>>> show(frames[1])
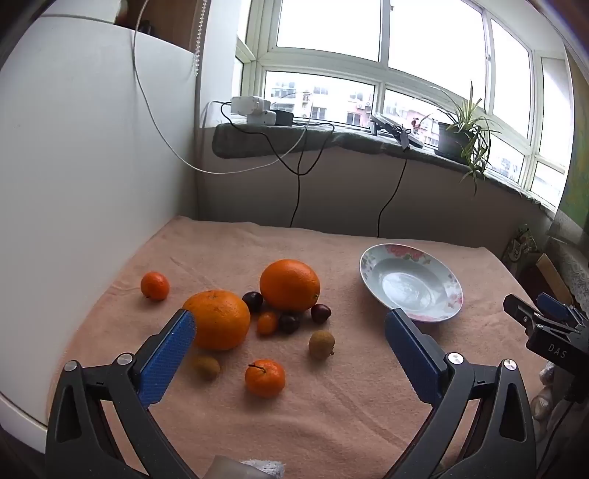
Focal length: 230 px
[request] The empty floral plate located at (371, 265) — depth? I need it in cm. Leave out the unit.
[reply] 33.4
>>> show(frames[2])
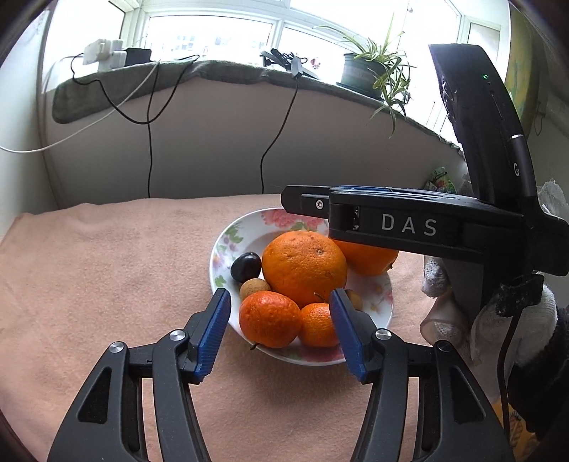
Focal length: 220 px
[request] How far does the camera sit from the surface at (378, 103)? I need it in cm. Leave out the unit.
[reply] 43.1
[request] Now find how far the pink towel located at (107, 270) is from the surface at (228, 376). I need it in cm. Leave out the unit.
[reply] 15.8
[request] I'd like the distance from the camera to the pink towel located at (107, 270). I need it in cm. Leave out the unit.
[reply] 16.9
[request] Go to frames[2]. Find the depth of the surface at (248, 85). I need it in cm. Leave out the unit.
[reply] 32.2
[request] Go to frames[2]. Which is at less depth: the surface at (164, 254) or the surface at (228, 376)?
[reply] surface at (228, 376)
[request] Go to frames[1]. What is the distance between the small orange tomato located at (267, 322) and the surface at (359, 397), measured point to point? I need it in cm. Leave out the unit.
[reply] 12.8
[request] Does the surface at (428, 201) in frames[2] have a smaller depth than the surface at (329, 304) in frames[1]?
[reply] yep
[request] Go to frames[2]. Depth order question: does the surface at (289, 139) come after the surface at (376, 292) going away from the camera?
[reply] yep
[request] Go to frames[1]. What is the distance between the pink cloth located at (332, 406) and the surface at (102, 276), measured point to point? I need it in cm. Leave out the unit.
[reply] 32.9
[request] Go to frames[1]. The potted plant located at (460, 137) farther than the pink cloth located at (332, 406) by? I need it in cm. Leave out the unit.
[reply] 29.1
